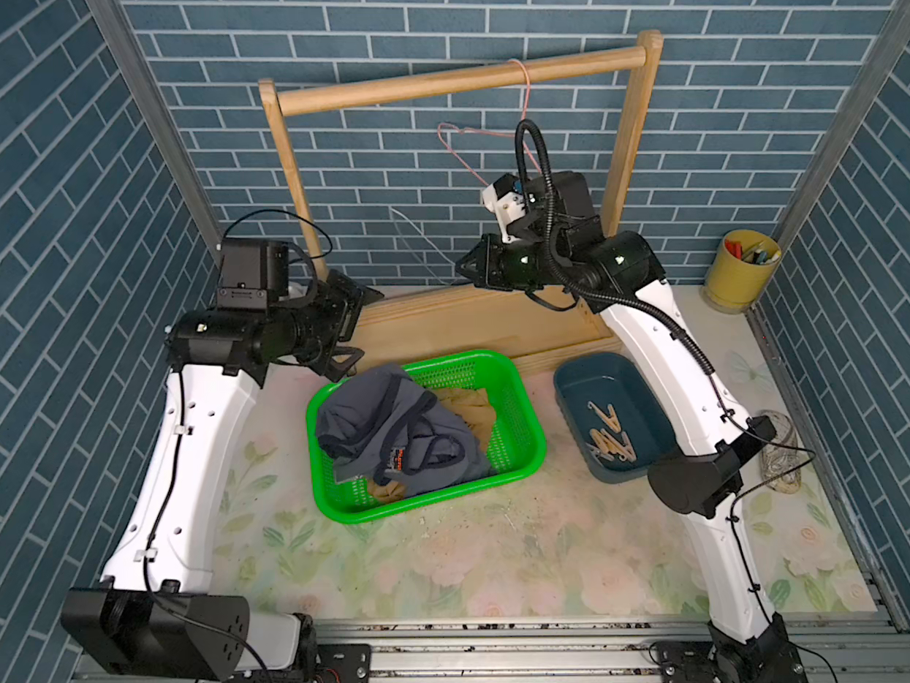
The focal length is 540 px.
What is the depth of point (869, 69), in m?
0.868
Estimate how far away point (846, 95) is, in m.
0.924
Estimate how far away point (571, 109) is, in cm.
94.1
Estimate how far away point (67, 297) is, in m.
0.740
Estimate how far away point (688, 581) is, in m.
0.839
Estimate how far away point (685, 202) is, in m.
1.089
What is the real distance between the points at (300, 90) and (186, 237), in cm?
52.3
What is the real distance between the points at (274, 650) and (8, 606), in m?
0.338
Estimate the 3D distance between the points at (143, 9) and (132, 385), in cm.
58.2
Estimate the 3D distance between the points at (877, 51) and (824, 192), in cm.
25.4
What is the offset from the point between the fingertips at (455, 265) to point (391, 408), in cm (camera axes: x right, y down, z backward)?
-10.7, 21.5, -10.7
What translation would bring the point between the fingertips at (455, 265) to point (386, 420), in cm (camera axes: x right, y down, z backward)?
-11.2, 23.1, -8.3
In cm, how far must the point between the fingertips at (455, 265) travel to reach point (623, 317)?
29.1
